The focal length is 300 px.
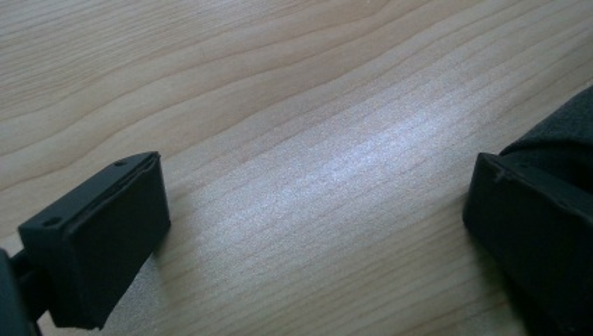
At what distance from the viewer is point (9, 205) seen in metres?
0.10

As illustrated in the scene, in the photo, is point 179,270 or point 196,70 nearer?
point 179,270

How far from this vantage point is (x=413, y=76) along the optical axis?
11.9 centimetres

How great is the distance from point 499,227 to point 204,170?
88 mm

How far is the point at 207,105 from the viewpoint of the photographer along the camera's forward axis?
0.370 ft

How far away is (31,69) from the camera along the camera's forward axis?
0.12m

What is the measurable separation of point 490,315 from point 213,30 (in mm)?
142

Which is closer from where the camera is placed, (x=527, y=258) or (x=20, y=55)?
(x=527, y=258)

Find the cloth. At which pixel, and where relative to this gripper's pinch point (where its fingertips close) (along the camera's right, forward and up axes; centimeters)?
[568,126], offset (6.2, -3.2, 1.3)

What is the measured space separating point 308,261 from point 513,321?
0.201 feet

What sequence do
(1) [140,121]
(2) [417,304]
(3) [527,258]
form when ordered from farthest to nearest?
1. (1) [140,121]
2. (2) [417,304]
3. (3) [527,258]

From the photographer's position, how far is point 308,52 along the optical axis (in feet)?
0.41

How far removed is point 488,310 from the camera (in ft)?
0.29

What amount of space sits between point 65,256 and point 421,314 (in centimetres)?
8.8

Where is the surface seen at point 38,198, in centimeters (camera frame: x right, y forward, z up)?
(-8.4, 9.8, -1.0)

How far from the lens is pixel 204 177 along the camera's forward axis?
0.10 meters

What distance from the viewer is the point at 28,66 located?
119 mm

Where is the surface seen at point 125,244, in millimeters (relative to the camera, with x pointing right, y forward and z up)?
(-38, 68, -17)
